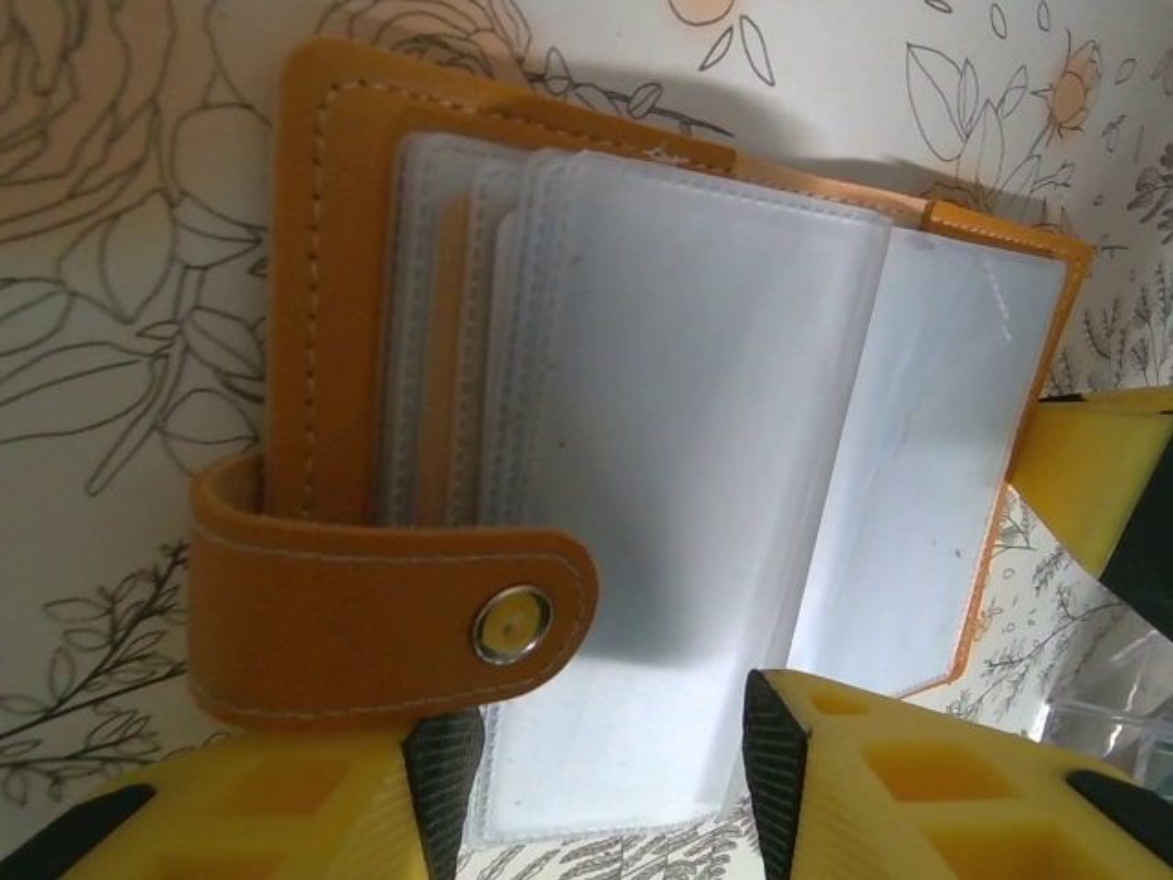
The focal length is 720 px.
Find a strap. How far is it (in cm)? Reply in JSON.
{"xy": [319, 624], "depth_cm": 6.6}
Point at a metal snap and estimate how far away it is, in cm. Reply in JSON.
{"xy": [510, 627], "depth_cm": 7.6}
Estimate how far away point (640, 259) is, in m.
0.082
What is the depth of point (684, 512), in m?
0.099
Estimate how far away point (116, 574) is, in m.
0.074
